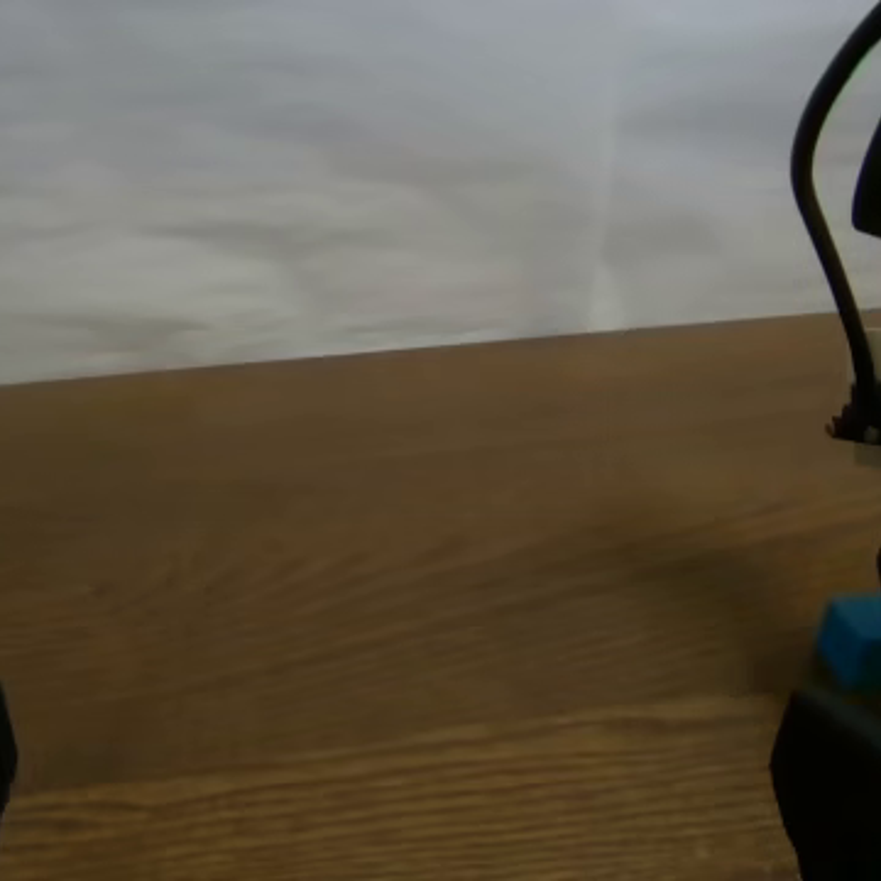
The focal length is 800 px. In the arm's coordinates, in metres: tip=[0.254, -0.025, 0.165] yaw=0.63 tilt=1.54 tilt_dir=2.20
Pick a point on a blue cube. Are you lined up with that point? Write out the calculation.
Blue cube: at (855, 642)
Where the gripper would land if lowered vertically: below the image
Offset right in the image ≈ 0.172 m
Offset up in the image ≈ 0.183 m
Image right, in the arm's axes = (cos(yaw), sin(yaw)) = (cos(0.63), sin(0.63)) = (0.808, 0.589)
Image up, in the arm's axes = (-sin(yaw), cos(yaw)) = (-0.589, 0.808)
Move = offset right × image right + offset up × image up = 0.172 × (0.808, 0.589) + 0.183 × (-0.589, 0.808) = (0.031, 0.249) m
New position = tip + move = (0.254, -0.025) + (0.031, 0.249) = (0.285, 0.224) m
Length of the move = √(0.031² + 0.249²) = 0.251 m
Lined up (within 0.02 m)? 0.251 ≥ 0.02, so no
